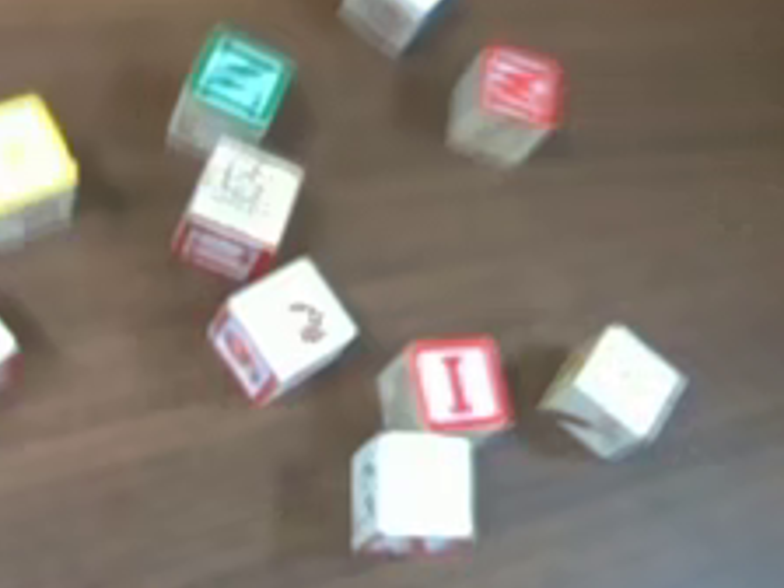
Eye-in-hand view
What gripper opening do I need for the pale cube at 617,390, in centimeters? ~3.9 centimeters.
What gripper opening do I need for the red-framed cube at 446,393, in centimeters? ~4.2 centimeters.
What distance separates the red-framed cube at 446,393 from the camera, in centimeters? ~36.7 centimeters.
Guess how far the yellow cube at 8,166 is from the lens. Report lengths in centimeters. ~34.4 centimeters.
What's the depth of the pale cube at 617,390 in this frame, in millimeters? ~394 millimeters.
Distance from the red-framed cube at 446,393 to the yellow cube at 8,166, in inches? ~6.0 inches.
